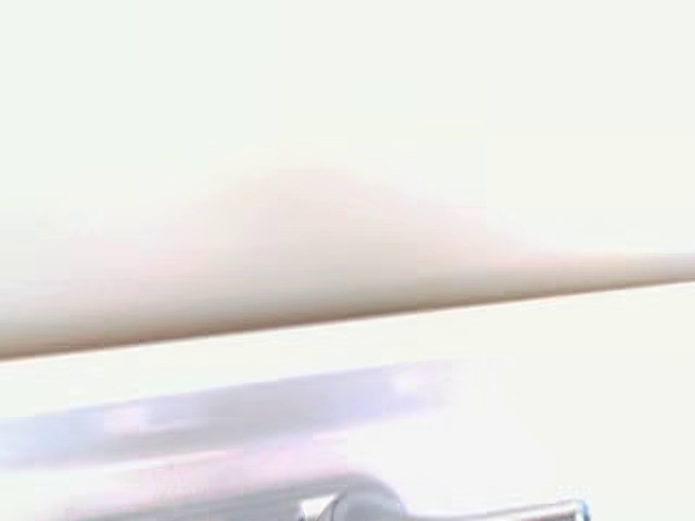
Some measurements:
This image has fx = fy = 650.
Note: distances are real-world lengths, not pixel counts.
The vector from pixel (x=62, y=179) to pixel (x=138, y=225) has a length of 3.3cm.
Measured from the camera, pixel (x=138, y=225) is 27.3cm away.
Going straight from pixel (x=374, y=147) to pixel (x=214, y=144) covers 6.8cm.
